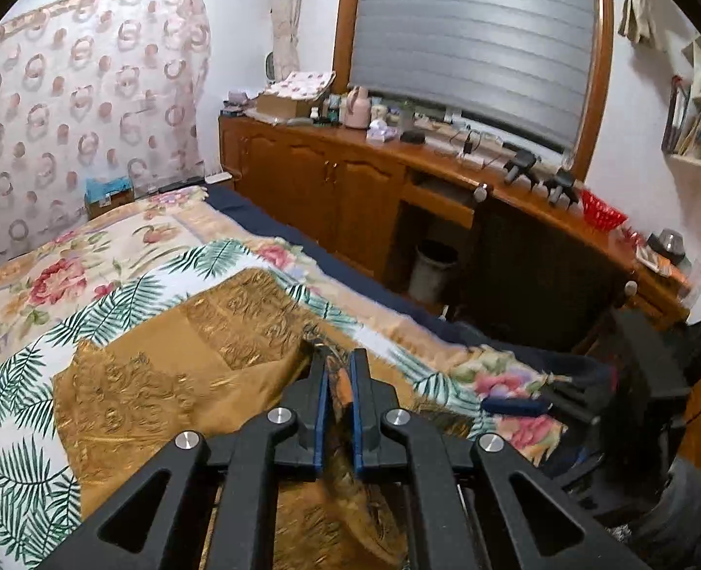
Depth-wise, the mustard-gold patterned cloth located at 165,362 or the bin located at 434,264: which comes first? Answer in JSON.
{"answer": "mustard-gold patterned cloth"}
Estimate how far the mustard-gold patterned cloth located at 165,362 lies from the bin located at 434,264 in the physical scene. (in metres) Answer in JSON.
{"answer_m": 1.31}
depth of the spot at 419,231
(in metres) Answer in JSON.
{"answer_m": 1.48}
I'm checking: the wooden sideboard located at 350,191 further than 0.6 m from the camera? Answer in JSON.
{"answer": true}
In terms of distance to the camera, which is greater: the spot at 256,62 or the spot at 369,194? Answer in JSON.
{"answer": "spot at 256,62"}
Give me the depth of the spot at 311,429. (in metres) Answer in JSON.
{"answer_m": 0.07}
i need the depth for the spot at 279,86
(in metres) Answer in JSON.
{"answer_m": 1.54}
I'd like the distance from the camera to the spot at 321,118. (in metres) Answer in JSON.
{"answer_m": 1.55}
